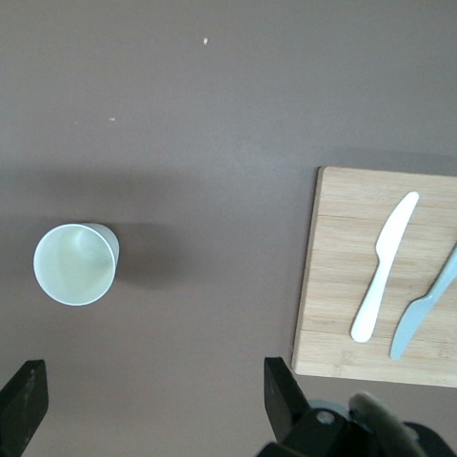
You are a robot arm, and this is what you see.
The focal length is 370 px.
If you read the photo like a line of Hebrew text, does the cup come before or after the middle?
=> after
Going to the cup and then back again, does the gripper move leftward first, in the camera's view?
=> yes
Which thirds line could the cutting board at [355, 200] reach without crossing the centre of the frame: left or right?
=> right
